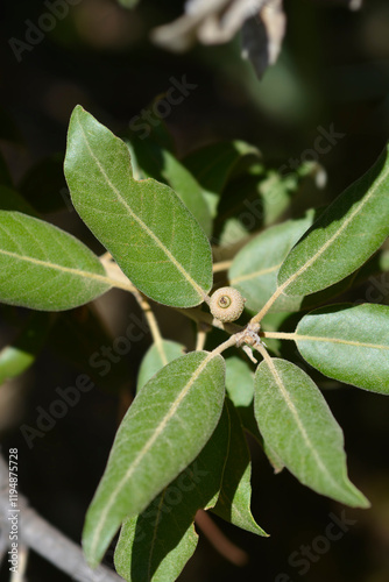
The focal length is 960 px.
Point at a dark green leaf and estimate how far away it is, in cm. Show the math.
Pixel: (135, 218)
Endpoints: (70, 122), (200, 302)
Span in the image = sqrt((200 - 70)^2 + (302 - 122)^2) = 222 px
Physical span: about 5.3 cm
Distance = focal length * physical span / span in the image = 960 * 5.3 / 222 = 22.9 cm
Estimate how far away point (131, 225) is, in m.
0.23
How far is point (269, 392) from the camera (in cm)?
22.2
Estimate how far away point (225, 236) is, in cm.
31.0
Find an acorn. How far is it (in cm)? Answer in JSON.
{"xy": [227, 304], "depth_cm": 22.8}
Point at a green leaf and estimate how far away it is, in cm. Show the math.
Pixel: (156, 442)
Endpoints: (86, 556), (212, 354)
Span in the image = sqrt((212 - 86)^2 + (556 - 354)^2) = 238 px
Physical span: about 5.1 cm
Distance = focal length * physical span / span in the image = 960 * 5.1 / 238 = 20.6 cm
